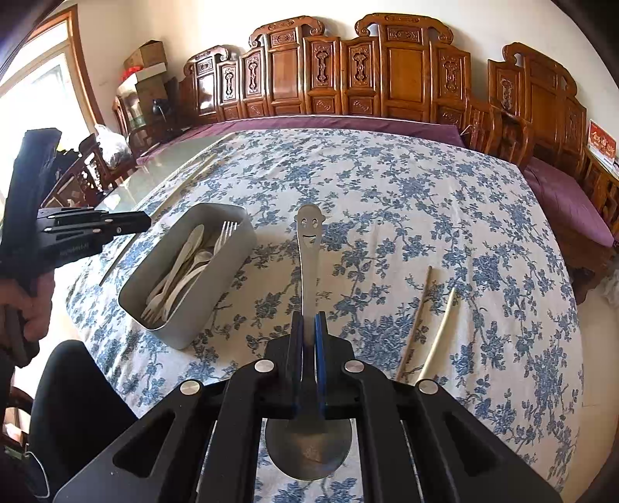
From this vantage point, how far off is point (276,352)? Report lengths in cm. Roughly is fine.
9 centimeters
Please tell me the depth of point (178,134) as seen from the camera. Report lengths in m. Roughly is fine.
1.51 meters
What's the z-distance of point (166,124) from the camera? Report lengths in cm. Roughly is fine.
144 centimeters
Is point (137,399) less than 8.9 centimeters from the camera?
No
